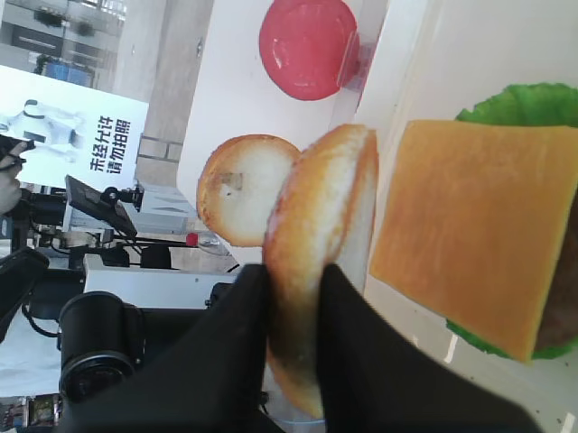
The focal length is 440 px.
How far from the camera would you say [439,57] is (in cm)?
27.6

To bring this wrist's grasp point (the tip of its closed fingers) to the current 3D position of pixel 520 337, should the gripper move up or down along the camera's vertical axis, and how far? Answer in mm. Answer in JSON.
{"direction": "down", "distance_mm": 24}

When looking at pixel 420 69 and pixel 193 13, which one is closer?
pixel 420 69

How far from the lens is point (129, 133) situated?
285.9 cm

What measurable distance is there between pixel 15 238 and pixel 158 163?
1.892m

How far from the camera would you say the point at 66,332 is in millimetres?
427

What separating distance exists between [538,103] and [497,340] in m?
0.105

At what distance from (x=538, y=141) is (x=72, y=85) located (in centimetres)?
290.0

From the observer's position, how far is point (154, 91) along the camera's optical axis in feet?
13.354

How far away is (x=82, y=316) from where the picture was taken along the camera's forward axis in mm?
435

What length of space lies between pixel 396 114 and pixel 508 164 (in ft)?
0.458

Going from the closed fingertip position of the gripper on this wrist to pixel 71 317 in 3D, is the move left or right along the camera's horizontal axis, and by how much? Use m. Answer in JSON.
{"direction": "left", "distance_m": 0.217}

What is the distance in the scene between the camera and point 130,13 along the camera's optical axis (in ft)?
12.974

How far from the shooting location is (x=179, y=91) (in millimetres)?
3784

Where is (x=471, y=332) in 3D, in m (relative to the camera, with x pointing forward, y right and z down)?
(0.179, 0.072, 0.052)

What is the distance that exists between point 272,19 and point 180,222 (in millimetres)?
1185

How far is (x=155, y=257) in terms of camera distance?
2741mm

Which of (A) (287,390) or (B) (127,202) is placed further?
(B) (127,202)

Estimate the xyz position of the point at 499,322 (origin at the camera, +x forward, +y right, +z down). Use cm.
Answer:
(16.9, 7.9, 4.6)

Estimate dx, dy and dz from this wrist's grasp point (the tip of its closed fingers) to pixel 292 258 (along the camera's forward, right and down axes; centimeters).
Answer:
(-1.2, 0.1, -1.1)

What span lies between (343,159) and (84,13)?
4.494 m

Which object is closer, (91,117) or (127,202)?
(127,202)

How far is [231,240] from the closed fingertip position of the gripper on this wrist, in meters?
0.239

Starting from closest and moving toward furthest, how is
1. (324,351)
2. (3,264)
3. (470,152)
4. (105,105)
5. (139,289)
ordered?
1. (324,351)
2. (470,152)
3. (3,264)
4. (139,289)
5. (105,105)

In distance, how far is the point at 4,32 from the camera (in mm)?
3773

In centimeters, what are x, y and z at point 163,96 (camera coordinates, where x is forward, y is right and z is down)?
(395.8, -114.3, -95.4)

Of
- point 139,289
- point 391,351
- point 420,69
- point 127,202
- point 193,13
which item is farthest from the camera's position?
point 193,13
